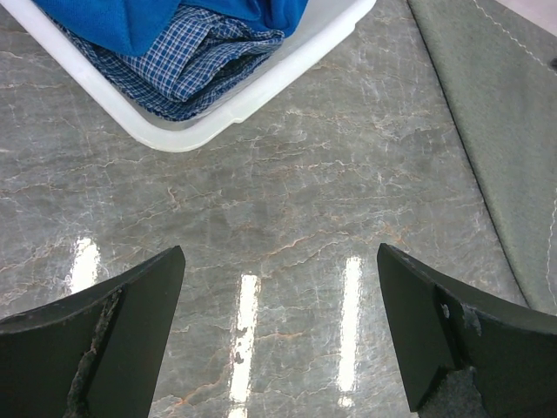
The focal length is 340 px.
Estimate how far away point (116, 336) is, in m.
0.091
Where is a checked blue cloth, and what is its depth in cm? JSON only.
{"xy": [205, 51], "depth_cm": 27.6}
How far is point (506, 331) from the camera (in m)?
0.063
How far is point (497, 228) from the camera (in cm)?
51.1
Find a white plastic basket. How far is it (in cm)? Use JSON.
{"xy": [329, 21], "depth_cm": 29.1}
